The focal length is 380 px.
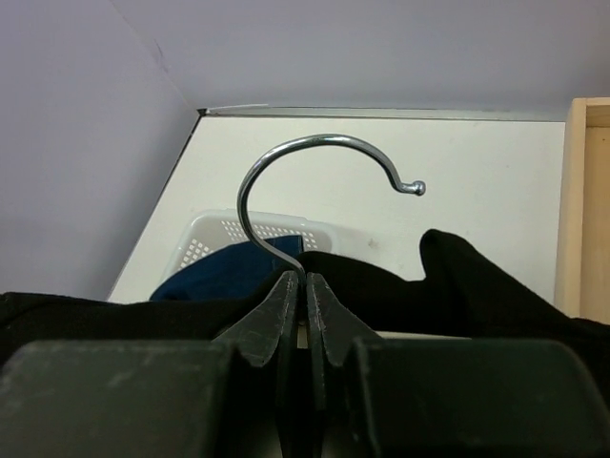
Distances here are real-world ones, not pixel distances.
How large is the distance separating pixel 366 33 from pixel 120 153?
1.752 feet

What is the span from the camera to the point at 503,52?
1.825 feet

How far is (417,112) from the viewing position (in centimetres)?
69.5

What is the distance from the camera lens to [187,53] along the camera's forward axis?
0.78 meters

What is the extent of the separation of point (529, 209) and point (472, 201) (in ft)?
0.26

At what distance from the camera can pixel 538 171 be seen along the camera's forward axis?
1.848 feet

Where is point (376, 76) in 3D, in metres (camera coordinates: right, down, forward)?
(0.134, -0.273, 0.677)

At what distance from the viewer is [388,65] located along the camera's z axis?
64.5 cm

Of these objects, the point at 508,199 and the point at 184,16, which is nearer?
the point at 508,199

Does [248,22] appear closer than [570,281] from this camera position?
No

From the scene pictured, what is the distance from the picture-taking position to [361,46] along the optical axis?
0.63 meters

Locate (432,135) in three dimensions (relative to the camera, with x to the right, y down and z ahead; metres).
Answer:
(0.228, -0.163, 0.659)

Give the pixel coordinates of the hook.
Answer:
(326,140)

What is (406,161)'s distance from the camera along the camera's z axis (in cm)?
65.1

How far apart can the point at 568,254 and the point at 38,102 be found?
0.81m

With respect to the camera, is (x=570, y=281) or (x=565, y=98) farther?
(x=565, y=98)

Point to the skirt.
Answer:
(457, 277)

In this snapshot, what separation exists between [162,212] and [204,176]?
117 mm

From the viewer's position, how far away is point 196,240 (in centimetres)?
61.7
